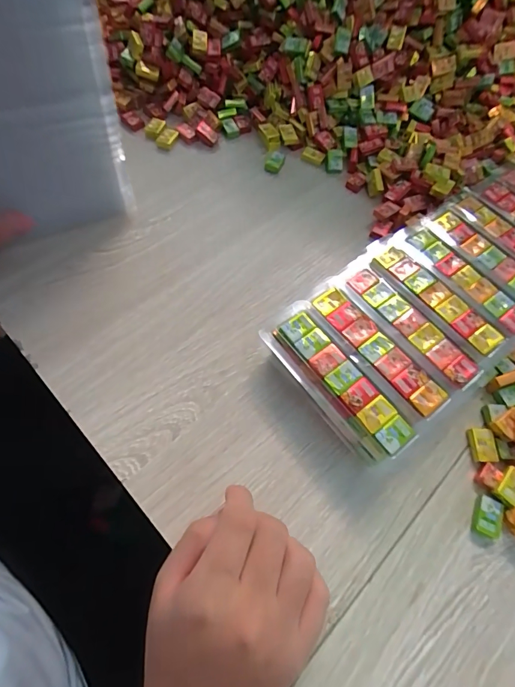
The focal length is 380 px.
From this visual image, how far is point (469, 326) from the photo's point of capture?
30.4 centimetres

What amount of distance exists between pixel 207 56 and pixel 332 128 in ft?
0.564

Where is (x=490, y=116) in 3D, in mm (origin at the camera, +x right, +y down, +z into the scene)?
(267, -260, 433)

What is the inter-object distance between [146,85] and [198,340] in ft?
1.127

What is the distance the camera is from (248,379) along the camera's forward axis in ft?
1.042

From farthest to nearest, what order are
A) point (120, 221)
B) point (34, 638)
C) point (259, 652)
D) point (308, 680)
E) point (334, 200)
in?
point (334, 200) > point (120, 221) > point (34, 638) > point (308, 680) > point (259, 652)

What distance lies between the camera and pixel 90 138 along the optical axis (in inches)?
11.76

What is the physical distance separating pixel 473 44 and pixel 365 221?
0.802 feet

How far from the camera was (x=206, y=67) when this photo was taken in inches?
17.92

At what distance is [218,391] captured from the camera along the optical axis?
310mm

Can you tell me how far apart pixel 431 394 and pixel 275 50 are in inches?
17.42

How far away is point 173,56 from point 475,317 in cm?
44.2

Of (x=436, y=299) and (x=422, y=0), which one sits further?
(x=422, y=0)

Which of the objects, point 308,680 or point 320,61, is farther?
point 320,61

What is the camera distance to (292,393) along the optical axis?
31.4cm

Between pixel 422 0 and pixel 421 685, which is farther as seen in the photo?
pixel 422 0

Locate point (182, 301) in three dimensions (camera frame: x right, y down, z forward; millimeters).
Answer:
(-70, -39, 348)

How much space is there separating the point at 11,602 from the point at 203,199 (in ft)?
1.311

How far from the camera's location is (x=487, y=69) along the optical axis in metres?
0.432

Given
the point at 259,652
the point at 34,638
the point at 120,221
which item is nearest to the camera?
the point at 259,652

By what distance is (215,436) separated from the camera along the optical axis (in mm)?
292

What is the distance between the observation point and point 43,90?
25.8cm

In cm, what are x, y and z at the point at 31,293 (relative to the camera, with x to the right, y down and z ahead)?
(-20.4, -4.5, 34.1)
